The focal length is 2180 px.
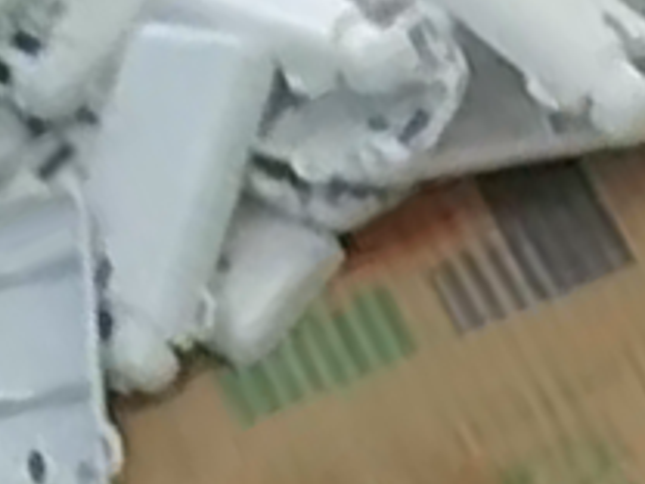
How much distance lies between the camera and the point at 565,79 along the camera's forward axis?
54.0 centimetres

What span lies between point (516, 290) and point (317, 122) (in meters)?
0.067

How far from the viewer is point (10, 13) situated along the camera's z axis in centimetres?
60.0

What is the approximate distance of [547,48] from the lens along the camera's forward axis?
1.781 feet

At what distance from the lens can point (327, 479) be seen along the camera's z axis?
54.2 cm

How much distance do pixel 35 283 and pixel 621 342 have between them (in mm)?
149

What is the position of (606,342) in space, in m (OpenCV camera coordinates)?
(0.072, 0.026, 0.555)

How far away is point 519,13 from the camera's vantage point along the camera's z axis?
0.550 metres

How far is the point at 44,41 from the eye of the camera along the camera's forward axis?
1.986 ft

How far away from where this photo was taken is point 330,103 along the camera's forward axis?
57.1cm

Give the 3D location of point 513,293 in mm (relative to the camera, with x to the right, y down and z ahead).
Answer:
(50, 13, 569)

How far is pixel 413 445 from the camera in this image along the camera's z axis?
544 mm

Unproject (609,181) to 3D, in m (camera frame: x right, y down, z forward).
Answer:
(0.077, -0.016, 0.585)

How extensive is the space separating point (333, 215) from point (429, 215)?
1.08 inches

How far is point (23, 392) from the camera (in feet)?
1.814
